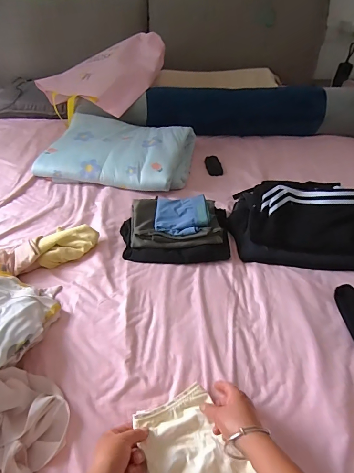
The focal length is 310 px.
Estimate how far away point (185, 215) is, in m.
0.83
